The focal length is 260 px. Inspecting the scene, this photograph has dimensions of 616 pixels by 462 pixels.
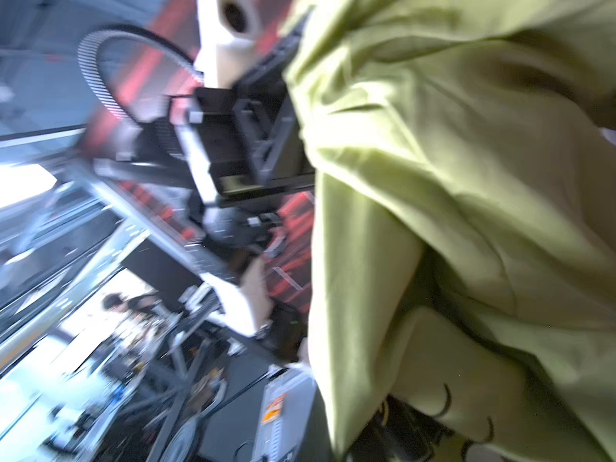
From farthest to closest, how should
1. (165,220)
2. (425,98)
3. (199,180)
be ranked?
(165,220) > (199,180) > (425,98)

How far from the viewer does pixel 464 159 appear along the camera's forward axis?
0.065 metres

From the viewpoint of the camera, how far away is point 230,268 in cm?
29.8

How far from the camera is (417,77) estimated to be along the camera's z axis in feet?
0.215

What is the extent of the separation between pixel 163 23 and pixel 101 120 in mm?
265

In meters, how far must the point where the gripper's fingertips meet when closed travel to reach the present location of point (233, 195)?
0.116

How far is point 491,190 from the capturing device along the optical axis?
0.067m

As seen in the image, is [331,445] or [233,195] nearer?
[331,445]

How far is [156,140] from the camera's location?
0.743 ft

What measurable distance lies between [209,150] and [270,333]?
37.8 centimetres

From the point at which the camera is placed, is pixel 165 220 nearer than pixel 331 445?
No

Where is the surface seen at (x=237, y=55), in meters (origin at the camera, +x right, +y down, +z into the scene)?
(-0.053, -0.127, 0.204)

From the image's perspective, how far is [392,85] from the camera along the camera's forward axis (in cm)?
6.7

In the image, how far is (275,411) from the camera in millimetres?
924

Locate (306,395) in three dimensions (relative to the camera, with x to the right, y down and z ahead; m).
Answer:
(0.000, 0.048, 0.081)

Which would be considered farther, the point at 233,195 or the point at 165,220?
the point at 165,220

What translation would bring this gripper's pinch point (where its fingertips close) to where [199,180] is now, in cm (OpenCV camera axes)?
(-7.4, -7.8, 7.1)

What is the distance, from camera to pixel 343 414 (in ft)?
0.227

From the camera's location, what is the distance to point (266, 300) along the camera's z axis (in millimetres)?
443

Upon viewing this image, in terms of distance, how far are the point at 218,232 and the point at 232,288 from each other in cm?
10.0

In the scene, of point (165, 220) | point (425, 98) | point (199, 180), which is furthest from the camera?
point (165, 220)

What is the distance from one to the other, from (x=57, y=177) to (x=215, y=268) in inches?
23.48

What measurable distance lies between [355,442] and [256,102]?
16.1 cm

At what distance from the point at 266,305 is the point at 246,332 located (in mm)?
51

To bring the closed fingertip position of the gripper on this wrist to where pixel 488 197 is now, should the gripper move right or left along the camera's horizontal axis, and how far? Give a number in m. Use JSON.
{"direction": "right", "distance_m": 0.042}

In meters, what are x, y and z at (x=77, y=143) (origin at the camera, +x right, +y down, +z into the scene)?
(-0.559, -0.201, 0.695)

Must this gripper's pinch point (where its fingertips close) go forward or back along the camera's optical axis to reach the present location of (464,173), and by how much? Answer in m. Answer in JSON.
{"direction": "back", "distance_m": 0.028}
